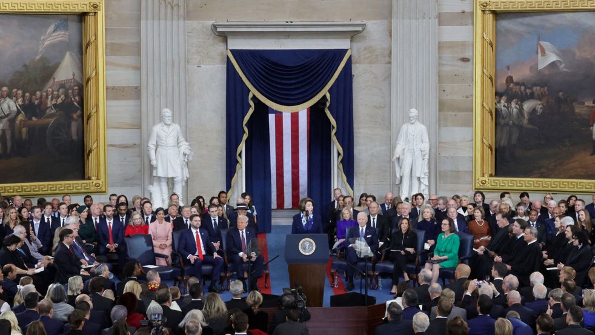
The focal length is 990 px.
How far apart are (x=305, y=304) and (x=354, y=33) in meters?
9.32

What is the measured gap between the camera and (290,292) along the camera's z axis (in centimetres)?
1398

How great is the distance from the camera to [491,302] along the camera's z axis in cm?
1217

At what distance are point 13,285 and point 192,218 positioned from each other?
168 inches

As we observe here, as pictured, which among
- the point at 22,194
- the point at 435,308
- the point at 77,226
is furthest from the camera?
the point at 22,194

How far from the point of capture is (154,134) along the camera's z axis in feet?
69.0

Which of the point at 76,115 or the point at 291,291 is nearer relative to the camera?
the point at 291,291

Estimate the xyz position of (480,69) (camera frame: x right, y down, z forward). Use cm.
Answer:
(408, -218, 2226)

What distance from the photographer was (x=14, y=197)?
65.1 ft

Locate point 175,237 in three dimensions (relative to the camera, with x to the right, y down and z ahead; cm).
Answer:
(-220, 126, 1778)

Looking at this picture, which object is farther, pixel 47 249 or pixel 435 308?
pixel 47 249

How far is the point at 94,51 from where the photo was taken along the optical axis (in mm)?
21937

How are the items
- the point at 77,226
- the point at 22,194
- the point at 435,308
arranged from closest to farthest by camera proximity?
the point at 435,308 → the point at 77,226 → the point at 22,194

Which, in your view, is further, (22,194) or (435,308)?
(22,194)

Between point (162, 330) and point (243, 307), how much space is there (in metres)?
1.76

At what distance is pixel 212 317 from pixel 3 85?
11364 mm

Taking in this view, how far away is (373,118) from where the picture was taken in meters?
22.8

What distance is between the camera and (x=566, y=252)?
17531 mm

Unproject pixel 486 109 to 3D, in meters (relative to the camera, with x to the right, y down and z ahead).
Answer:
(4.25, -1.31, 22.35)

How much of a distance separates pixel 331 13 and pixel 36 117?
7062mm

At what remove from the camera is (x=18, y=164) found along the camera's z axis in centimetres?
2169

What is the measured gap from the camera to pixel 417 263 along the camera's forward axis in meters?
17.6

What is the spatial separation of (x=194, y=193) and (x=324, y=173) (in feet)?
10.6
